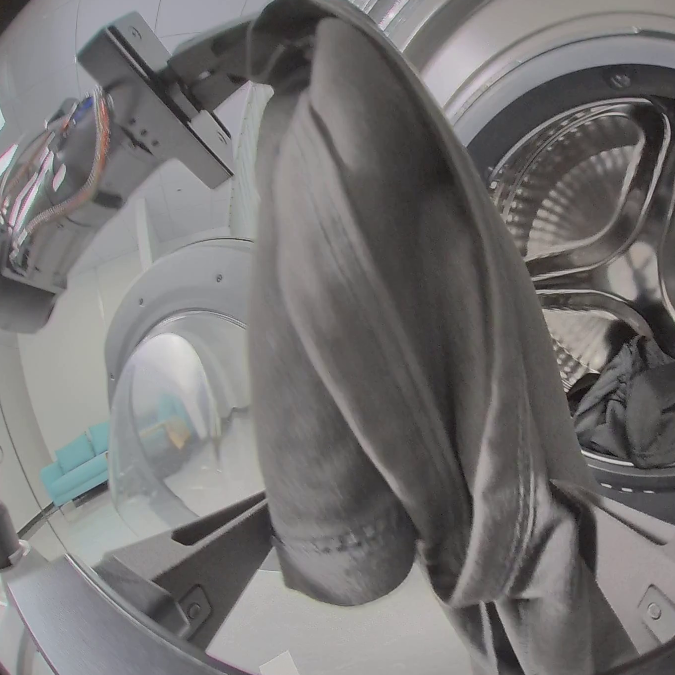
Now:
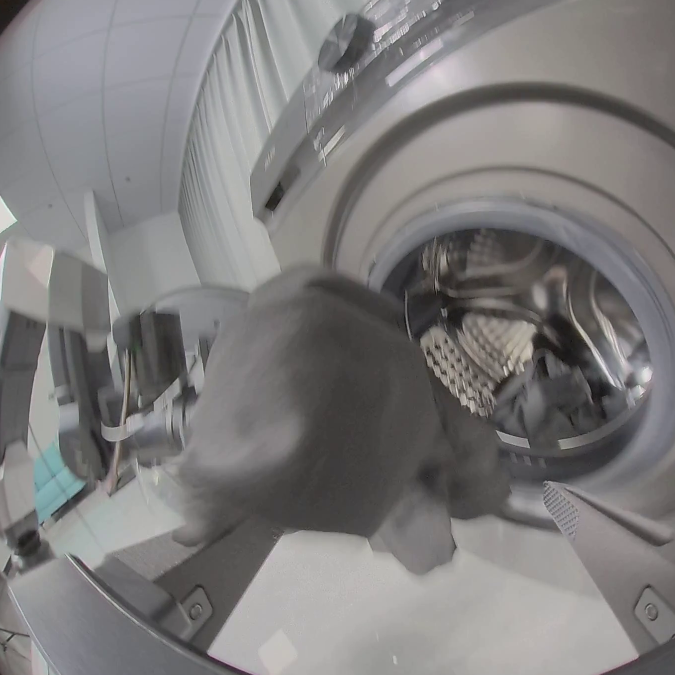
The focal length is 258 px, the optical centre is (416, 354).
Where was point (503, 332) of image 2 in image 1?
[571, 329]
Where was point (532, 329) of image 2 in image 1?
[608, 323]
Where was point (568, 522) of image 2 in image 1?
moved
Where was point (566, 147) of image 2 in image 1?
out of view
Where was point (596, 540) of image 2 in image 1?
on the gripper
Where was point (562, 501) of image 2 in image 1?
moved
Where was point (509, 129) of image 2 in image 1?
out of view
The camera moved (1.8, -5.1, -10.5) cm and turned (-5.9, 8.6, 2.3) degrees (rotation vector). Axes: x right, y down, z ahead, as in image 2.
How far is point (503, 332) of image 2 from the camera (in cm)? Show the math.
Same point in image 1: (571, 329)
Lens distortion: too large to triangulate
Depth ≈ 52.9 cm
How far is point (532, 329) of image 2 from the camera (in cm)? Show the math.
Same point in image 1: (608, 323)
Lens distortion: too large to triangulate
Depth ≈ 47.2 cm
